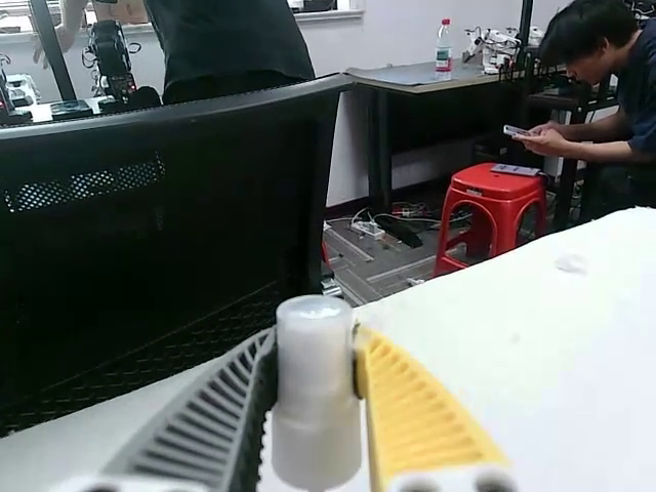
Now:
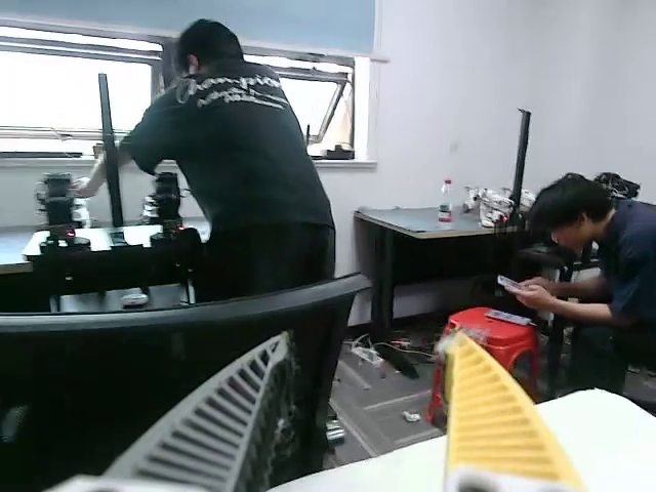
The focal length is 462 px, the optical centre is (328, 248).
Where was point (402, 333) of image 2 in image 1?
[402, 204]
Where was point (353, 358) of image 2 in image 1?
[353, 233]
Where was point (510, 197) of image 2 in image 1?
[517, 36]
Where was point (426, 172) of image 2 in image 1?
[420, 19]
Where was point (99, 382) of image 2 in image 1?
[16, 238]
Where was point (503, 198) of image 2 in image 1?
[509, 37]
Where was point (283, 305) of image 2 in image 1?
[240, 115]
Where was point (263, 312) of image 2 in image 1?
[214, 123]
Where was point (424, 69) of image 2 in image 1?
out of view
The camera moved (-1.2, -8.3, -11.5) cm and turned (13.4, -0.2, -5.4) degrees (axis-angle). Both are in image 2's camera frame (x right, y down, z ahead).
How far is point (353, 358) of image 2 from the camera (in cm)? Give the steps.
In image 1: (353, 233)
Lens distortion: small
Without the rotation = (353, 233) rotated by (-13.4, 0.2, 5.4) degrees = (351, 345)
Disparity in y = 345 - 358 = -13 px
Pixels from centre = 345 - 248 = 97 px
Depth = (focal length * move down - pixels from centre * move ahead) / disparity = (462 * (-8.3) - 97 * (-11.5)) / (-13) = (-3834.6 - (-1115.5)) / (-13) = -2719.1 / (-13) = 209.2 cm
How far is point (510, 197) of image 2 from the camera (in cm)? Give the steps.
In image 1: (517, 36)
Lens distortion: small
Without the rotation = (517, 36) rotated by (-13.4, 0.2, 5.4) degrees = (519, 173)
Disparity in y = 173 - 197 = -24 px
Pixels from centre = 173 - 248 = -75 px
Depth = (focal length * move down - pixels from centre * move ahead) / disparity = (462 * (-8.3) - (-75) * (-11.5)) / (-24) = (-3834.6 - 862.5) / (-24) = -4697.1 / (-24) = 195.7 cm
